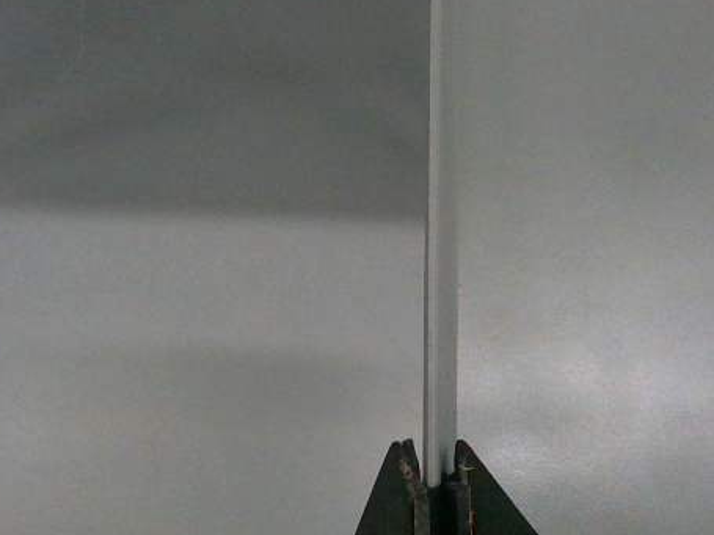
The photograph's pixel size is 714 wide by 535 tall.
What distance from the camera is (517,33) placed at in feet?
0.446

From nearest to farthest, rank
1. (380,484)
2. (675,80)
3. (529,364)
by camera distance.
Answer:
1. (380,484)
2. (529,364)
3. (675,80)

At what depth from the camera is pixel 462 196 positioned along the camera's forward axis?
123mm

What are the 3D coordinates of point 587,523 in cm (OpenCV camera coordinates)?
(3.9, 4.3, 10.3)

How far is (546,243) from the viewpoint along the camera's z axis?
0.117m

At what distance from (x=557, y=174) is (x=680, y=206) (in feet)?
0.085

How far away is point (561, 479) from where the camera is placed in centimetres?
10.5

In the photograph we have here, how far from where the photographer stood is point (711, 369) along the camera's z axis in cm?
11.4

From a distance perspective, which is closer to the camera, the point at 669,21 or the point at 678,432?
the point at 678,432

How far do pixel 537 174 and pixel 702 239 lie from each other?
35 millimetres

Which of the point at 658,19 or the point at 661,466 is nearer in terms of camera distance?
the point at 661,466

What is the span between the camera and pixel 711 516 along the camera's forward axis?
0.351ft

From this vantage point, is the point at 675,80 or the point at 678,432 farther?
the point at 675,80

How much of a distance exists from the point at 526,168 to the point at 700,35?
2.21 inches

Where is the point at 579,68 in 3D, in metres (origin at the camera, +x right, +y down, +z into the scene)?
(0.046, -0.041, 0.134)

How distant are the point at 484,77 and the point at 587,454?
0.077 metres

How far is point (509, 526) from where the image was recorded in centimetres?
7.5

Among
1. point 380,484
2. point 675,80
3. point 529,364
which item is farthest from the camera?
point 675,80

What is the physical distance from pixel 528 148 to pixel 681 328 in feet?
0.148

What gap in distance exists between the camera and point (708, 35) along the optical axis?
0.467ft

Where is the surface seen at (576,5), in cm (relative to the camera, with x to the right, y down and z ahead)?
(4.8, -5.7, 14.1)

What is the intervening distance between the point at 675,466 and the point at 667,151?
0.063m

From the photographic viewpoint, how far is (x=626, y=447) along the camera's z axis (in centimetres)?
10.8
